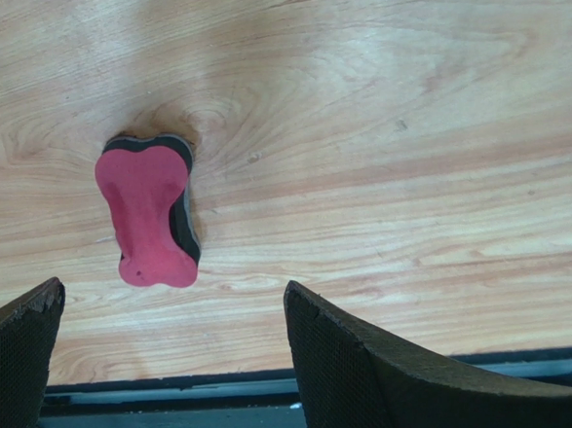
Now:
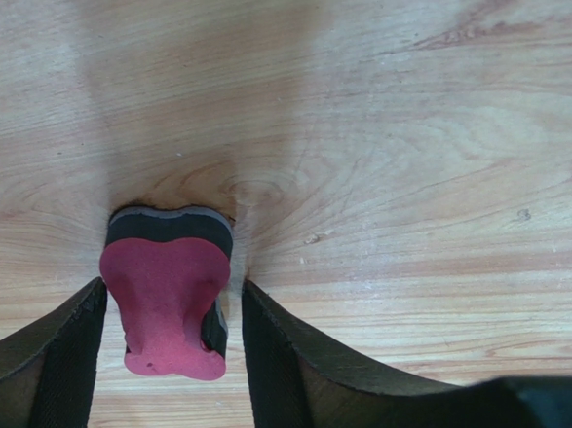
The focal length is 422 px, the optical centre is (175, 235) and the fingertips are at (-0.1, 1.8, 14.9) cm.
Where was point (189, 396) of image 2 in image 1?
[180, 328]
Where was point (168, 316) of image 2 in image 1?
[148, 221]
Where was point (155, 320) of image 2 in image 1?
[139, 225]
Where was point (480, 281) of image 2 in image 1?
[387, 188]
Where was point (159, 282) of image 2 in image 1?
[138, 188]
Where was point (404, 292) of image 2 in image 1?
[332, 203]
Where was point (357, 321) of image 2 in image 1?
[302, 235]
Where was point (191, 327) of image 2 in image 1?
[166, 230]
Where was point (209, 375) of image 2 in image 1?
[185, 281]
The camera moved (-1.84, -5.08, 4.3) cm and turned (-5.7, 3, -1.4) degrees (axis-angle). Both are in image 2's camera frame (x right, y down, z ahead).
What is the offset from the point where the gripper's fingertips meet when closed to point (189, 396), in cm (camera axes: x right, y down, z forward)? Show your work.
Match in image 1: (180, 328)
Lens distortion: small
With the camera's turn undone = (180, 328) rotated by (5.7, -3, 1.4) degrees = (156, 285)
Parallax in y = 285 − 396 = -111 px
Pixels from centre = 285 − 235 = 50 px
Depth = (focal length × move down − pixels from centre × move ahead) ÷ parallax = (422 × (-5.08) − 50 × 4.3) ÷ (-111) = (-2143.76 − 215) ÷ (-111) = -2358.76 ÷ (-111) = 21.3 cm
Right of the camera = (x − centre x) × depth ÷ focal length = (189 − 175) × 21.3 ÷ 422 = 0.7 cm
Down from the camera = (y − centre y) × depth ÷ focal length = (396 − 235) × 21.3 ÷ 422 = 8.1 cm
From the fingertips = (right, down, depth) − fingertips = (0.7, 8.1, 21.3) − (-0.1, 1.8, 14.9) = (0.8, 6.3, 6.4) cm
Between the fingers? no
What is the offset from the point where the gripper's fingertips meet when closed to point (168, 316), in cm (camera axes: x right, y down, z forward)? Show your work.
Match in image 1: (148, 221)
Lens distortion: small
With the camera's turn undone = (148, 221) rotated by (5.7, -3, 1.4) degrees = (126, 178)
Parallax in y = 178 − 316 = -138 px
Pixels from centre = 178 − 235 = -57 px
Depth = (focal length × move down − pixels from centre × move ahead) ÷ parallax = (422 × (-5.08) − (-57) × 4.3) ÷ (-138) = (-2143.76 − (-245.1)) ÷ (-138) = -1898.66 ÷ (-138) = 13.8 cm
Right of the camera = (x − centre x) × depth ÷ focal length = (168 − 175) × 13.8 ÷ 422 = -0.2 cm
Down from the camera = (y − centre y) × depth ÷ focal length = (316 − 235) × 13.8 ÷ 422 = 2.6 cm
From the fingertips = (right, down, depth) − fingertips = (-0.2, 2.6, 13.8) − (-0.1, 1.8, 14.9) = (-0.1, 0.8, -1.1) cm
Between the fingers? yes
